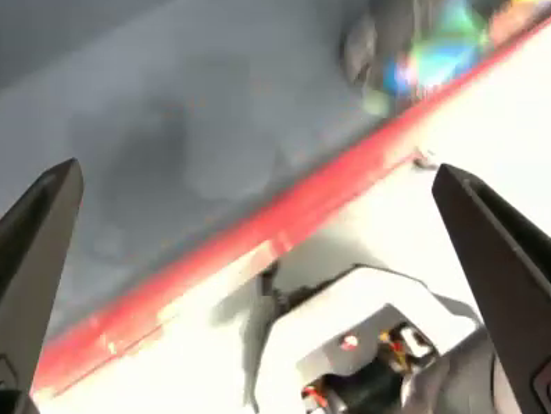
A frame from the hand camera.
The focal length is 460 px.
<question>Which one is deeper in the image, the point at [96, 188] or the point at [183, 361]?</question>
<answer>The point at [183, 361]</answer>
<question>How far back from the lens is the point at [405, 207]?</question>
<answer>Around 1323 mm</answer>
<question>distance from the point at [385, 266] to the point at [96, 188]?</question>
<answer>Around 1114 mm</answer>
<question>hey which is further back, the point at [154, 77] or the point at [332, 299]</question>
<answer>The point at [332, 299]</answer>
<question>Camera-to-point at [385, 266] range?</question>
<answer>Around 1283 mm</answer>
<question>Compute the depth of the point at [331, 54] in camera coordinates.</question>
<answer>Around 298 mm</answer>
<question>What's the 3D distance the point at [154, 77] to the point at [183, 361]?</question>
<answer>Around 985 mm</answer>
